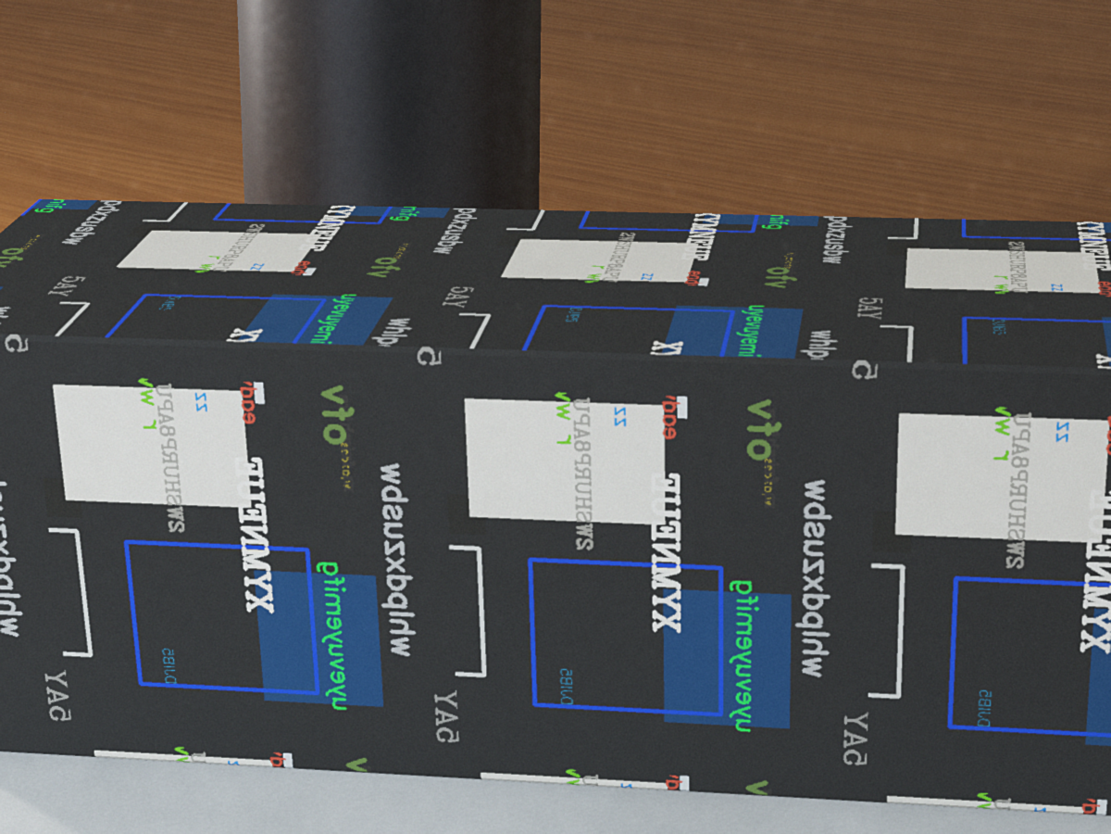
Which one is closer up, the surface at (884, 193) or the surface at (574, 228)?
The surface at (574, 228).
How far does the surface at (364, 610) sit from the surface at (626, 509) in centimeters? A rough figure will do.
5 centimetres.
What's the camera depth reading for the surface at (528, 722) in centimeters? A rough figure will do.
40 centimetres.
Where along the depth axis is the surface at (626, 509), counting from the camera in centimeters? A rough figure will do.
38 centimetres.
Say the depth of the surface at (686, 501). In centimeters, please. A rough figure will do.
38 centimetres.
Is it the case that the surface at (90, 160) is closer to the camera than the surface at (364, 610)?
No.
how far between the surface at (90, 160) and the surface at (574, 228)
In centimeters, please. A rough figure will do.
93 centimetres.
